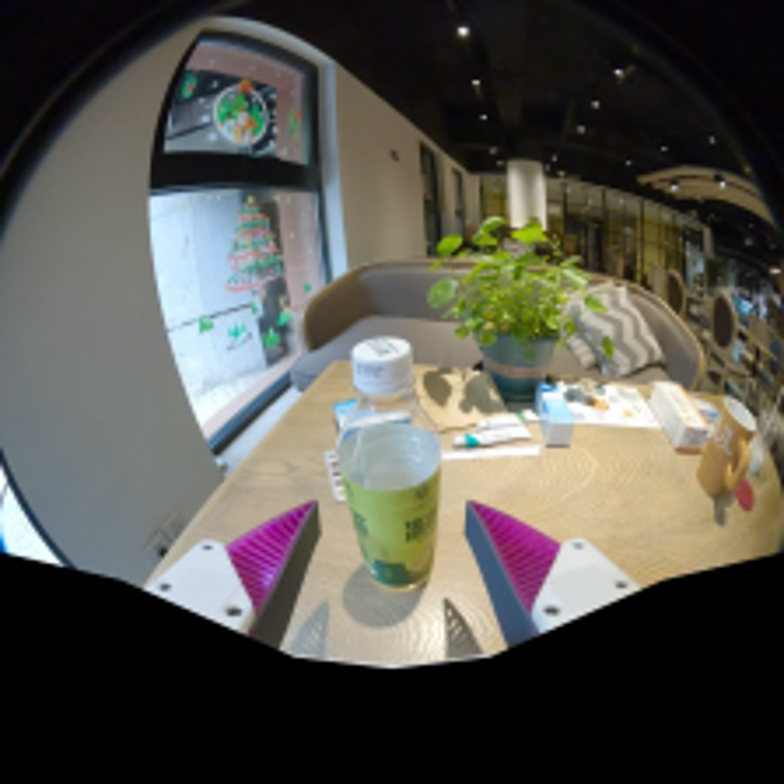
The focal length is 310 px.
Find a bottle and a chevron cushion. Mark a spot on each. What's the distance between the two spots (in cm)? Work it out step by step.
Bottle: at (386, 446), depth ≈ 15.7 cm
Chevron cushion: at (624, 323), depth ≈ 100.1 cm
Difference in the image plane ≈ 103.8 cm
Depth difference = 100.1 - 15.7 = 84.4 cm
Total distance = sqrt(difference in the image plane^2 + depth difference^2) = sqrt(103.8^2 + 84.4^2) = 133.8 cm
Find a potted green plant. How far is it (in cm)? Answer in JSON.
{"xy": [512, 302], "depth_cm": 42.1}
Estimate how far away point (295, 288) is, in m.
1.451
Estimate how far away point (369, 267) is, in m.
1.526
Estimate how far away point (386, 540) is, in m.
0.186
